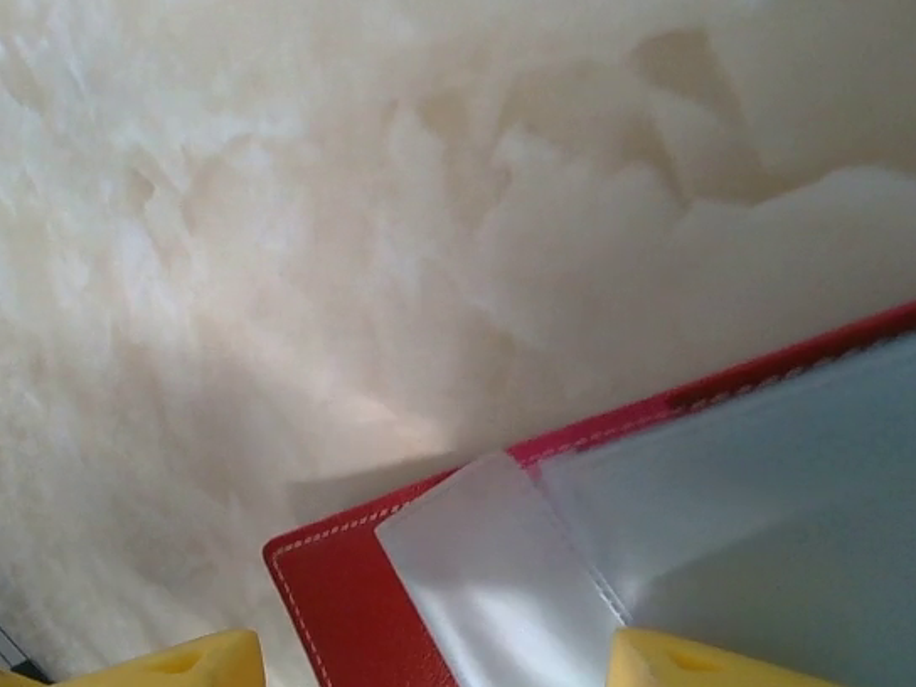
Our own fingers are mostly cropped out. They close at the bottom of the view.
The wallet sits 9 cm from the camera.
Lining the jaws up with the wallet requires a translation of 3 cm to the right and 2 cm up.
